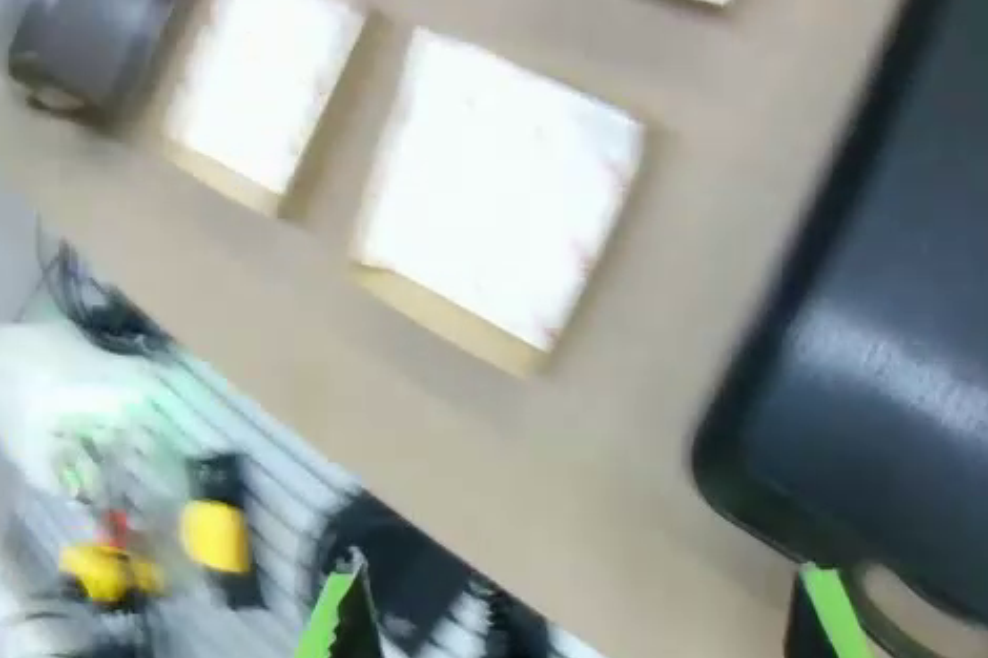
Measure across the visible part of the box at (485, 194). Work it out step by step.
Actual span ≈ 14.8 cm
Endpoints: (427, 327), (538, 77)
Span in the image = √((538 - 427)² + (327 - 77)²) = 274 px
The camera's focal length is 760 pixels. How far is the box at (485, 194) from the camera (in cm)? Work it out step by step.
Distance = focal length × actual span / span in the image = 760 × 14.8 / 274 = 41.1 cm
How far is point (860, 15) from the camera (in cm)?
33.8
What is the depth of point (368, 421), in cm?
44.5
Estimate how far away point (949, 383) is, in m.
0.324
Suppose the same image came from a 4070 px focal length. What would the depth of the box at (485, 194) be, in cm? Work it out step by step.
Distance = focal length × actual span / span in the image = 4070 × 14.8 / 274 = 219.8 cm
